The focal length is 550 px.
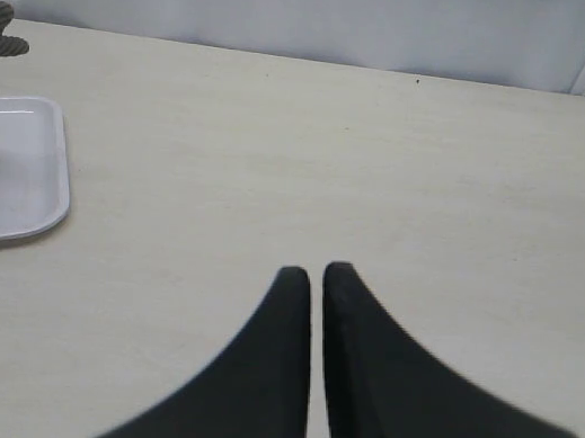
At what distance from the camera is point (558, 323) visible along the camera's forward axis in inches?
15.04

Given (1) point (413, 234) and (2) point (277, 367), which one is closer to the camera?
(2) point (277, 367)

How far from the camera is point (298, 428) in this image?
0.063m

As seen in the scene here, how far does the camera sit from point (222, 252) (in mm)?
389

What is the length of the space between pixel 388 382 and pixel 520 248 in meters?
0.403

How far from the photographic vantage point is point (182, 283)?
362mm

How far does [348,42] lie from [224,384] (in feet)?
2.098

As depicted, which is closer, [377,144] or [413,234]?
[413,234]

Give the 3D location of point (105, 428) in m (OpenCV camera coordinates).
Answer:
(-0.091, 0.102, 0.283)

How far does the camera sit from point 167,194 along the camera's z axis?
1.413 ft

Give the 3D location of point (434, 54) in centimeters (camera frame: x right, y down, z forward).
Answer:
(17.4, -20.1, 66.8)

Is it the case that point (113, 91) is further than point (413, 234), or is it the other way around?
point (113, 91)

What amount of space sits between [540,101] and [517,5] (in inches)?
4.68

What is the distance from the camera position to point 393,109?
0.598 metres

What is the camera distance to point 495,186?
504mm

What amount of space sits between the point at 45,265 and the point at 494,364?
0.285 metres

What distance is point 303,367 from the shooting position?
85 mm

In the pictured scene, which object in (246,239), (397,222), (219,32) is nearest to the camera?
(246,239)

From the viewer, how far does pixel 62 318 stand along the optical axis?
33.0 centimetres

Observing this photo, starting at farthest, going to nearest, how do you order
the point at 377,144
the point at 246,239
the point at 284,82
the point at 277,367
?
1. the point at 284,82
2. the point at 377,144
3. the point at 246,239
4. the point at 277,367

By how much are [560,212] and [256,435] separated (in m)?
0.490

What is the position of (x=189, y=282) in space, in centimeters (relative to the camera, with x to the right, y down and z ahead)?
(-6.6, 4.0, 36.4)

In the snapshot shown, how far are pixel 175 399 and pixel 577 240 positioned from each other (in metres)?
0.460
